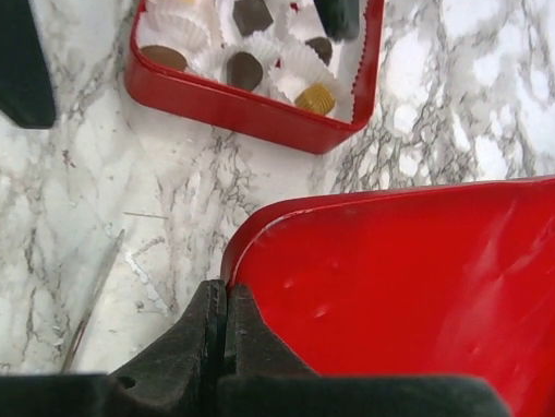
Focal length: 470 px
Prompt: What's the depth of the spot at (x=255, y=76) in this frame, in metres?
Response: about 0.380 metres

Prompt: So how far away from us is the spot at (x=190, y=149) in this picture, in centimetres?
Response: about 36.6 centimetres

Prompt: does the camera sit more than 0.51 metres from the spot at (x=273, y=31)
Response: no

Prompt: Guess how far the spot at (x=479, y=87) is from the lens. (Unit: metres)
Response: about 0.496 metres

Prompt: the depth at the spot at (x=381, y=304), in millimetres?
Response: about 172 millimetres

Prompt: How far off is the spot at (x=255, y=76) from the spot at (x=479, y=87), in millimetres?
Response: about 250 millimetres

